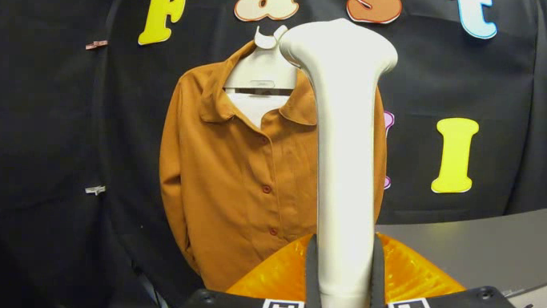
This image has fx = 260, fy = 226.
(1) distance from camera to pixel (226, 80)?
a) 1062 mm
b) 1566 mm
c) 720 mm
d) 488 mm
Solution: d)
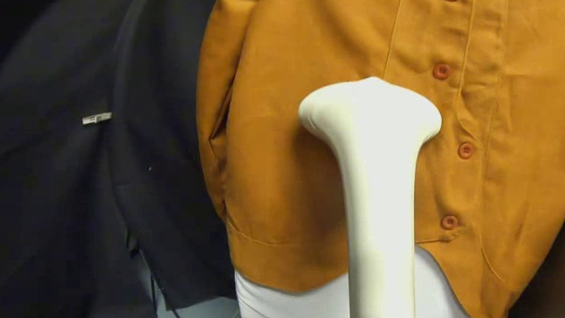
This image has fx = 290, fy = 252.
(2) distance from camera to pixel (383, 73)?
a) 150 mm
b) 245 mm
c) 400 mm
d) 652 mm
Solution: b)
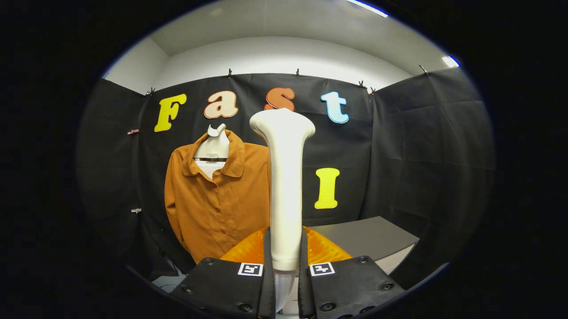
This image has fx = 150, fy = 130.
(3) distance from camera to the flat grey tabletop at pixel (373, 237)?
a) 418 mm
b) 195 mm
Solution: a)
